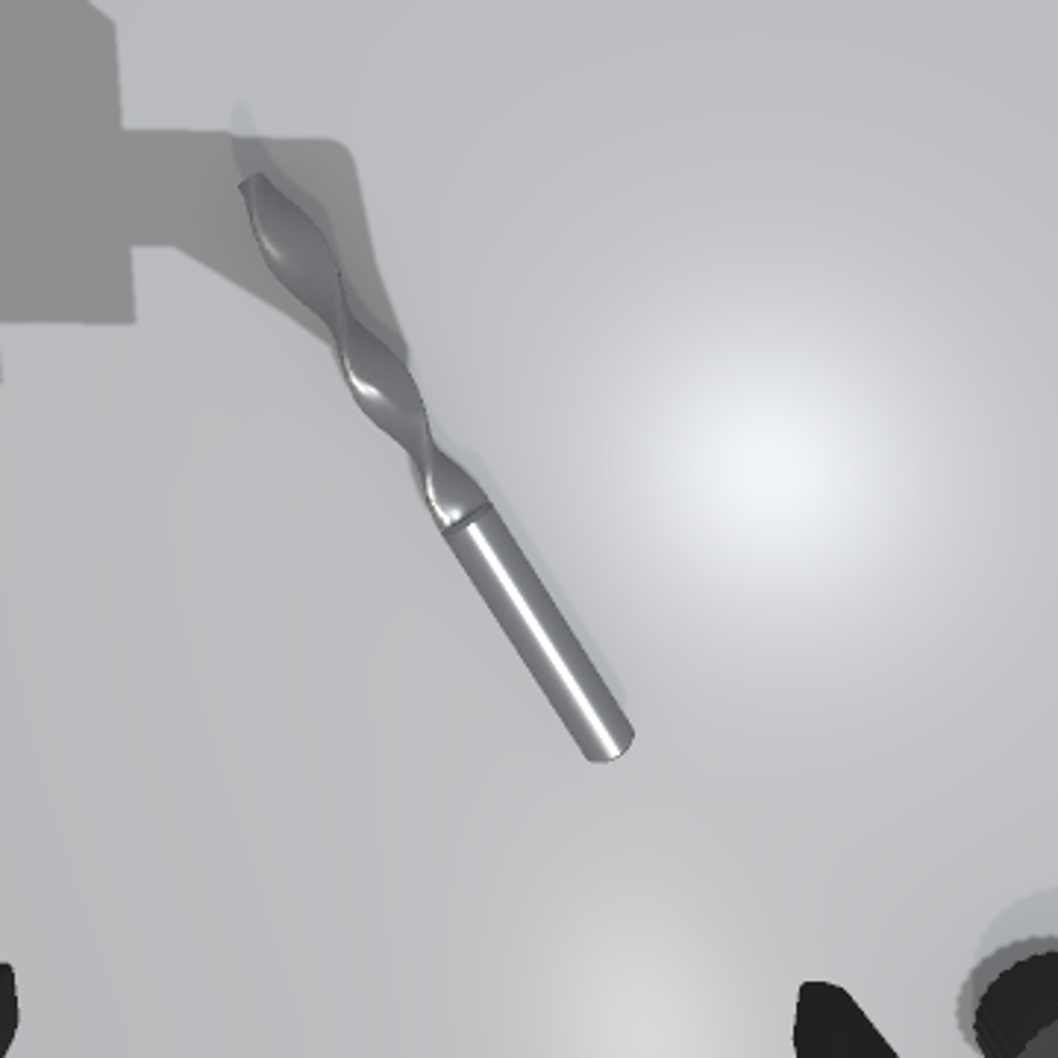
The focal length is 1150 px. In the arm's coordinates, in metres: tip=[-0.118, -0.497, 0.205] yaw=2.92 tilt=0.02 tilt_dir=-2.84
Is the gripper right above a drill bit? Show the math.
Drill bit: at (445, 480)
Spot straight below the gripper: (430, 543)
Gap right in the image ≈ 0.003 m
Gap up in the image ≈ 0.014 m
Image right, in the arm's axes = (cos(yaw), sin(yaw)) = (cos(2.92), sin(2.92)) = (-0.976, 0.220)
Image up, in the arm's axes = (-sin(yaw), cos(yaw)) = (-0.220, -0.976)
Move = gap right * image right + gap up * image up = 0.003 * (-0.976, 0.220) + 0.014 * (-0.220, -0.976) = (-0.006, -0.013) m
New position = tip + move = (-0.118, -0.497) + (-0.006, -0.013) = (-0.124, -0.510) m
Length of the move = sqrt((-0.006)^2 + (-0.013)^2) = 0.014 m
Lined up (within 0.02 m)? 0.014 < 0.02, so yes
